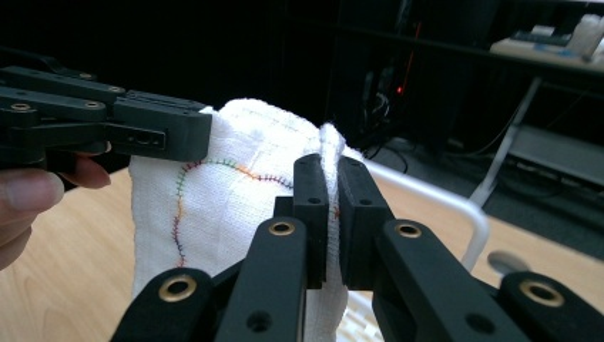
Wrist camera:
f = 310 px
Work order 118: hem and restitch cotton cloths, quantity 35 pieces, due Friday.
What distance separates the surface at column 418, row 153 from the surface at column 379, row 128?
28.4 centimetres

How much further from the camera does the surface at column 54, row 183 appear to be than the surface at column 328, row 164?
2.2 centimetres

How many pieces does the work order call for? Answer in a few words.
35 pieces

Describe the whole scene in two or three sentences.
Two black grippers hold up a white cloth with a line of multicolored stitching, above a light wood-look surface. Part of a person's hand shows at the left edge, next to one of the grippers. Behind them is a dark area with cables, a small red light and a shelf or desk with some items on it.

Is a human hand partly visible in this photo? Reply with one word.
Yes

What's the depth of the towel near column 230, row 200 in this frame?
13.5 centimetres

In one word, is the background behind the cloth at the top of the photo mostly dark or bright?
Dark

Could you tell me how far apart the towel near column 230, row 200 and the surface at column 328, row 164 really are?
4.9 centimetres

